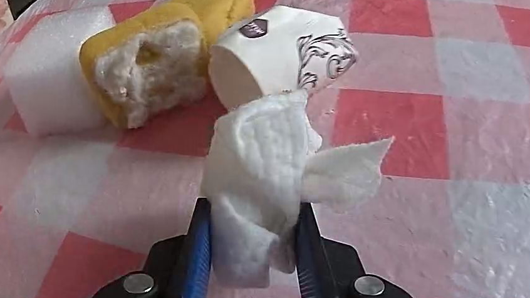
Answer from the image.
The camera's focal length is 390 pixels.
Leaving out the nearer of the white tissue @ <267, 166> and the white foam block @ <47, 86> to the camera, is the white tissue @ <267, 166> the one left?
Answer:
no
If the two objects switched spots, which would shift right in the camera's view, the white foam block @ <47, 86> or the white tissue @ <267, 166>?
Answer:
the white foam block
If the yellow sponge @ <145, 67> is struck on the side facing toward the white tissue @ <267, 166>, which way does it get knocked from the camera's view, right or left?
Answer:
left
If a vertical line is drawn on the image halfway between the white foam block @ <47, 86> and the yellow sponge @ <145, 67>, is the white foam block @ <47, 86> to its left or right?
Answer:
left
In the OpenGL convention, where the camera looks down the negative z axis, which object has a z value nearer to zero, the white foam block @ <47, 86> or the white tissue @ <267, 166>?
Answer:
the white tissue
